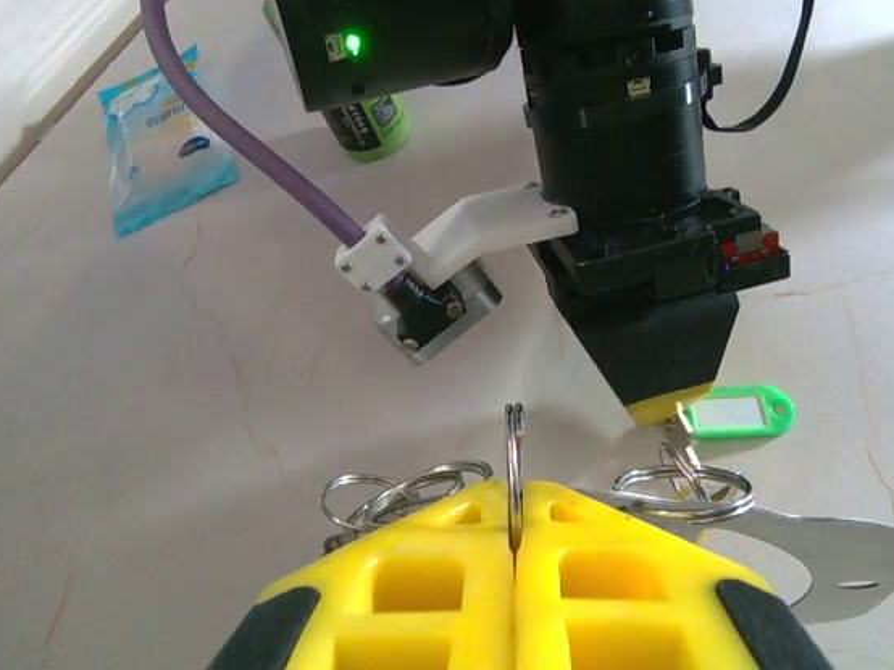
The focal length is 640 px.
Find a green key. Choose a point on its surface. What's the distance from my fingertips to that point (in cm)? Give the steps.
Where the fingertips would meet: pixel (518, 517), depth: about 9.4 cm
Green key: pixel (736, 412), depth: about 26.8 cm
Forward = object depth - fingertip depth = 26.8 - 9.4 = 17.4 cm
Right of the fingertips: about 9.6 cm
Down from the fingertips: about 2.1 cm
Total distance = sqrt(forward^2 + right^2 + down^2) = sqrt(17.4^2 + 9.6^2 + 2.1^2) = 20.0 cm
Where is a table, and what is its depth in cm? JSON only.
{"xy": [186, 378], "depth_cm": 34.9}
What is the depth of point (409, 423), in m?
0.302
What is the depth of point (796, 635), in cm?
5.7
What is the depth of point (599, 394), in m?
0.290
